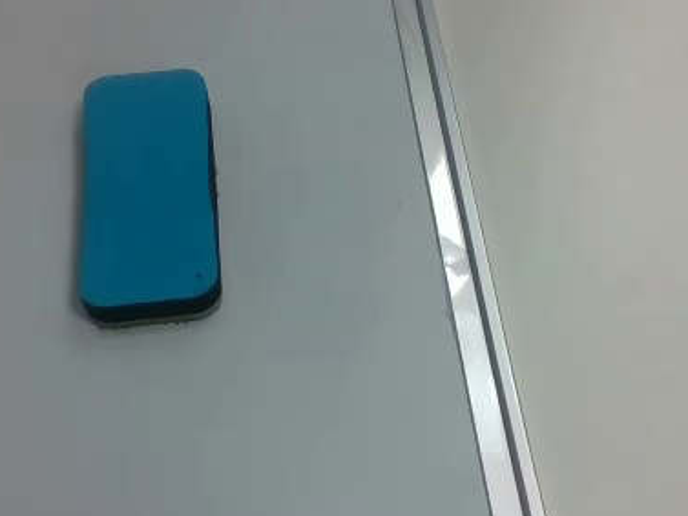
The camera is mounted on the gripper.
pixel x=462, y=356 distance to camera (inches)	15.9
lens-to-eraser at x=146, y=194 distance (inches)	16.8
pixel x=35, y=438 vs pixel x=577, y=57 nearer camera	pixel x=35, y=438
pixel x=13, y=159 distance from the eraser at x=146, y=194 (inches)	2.9
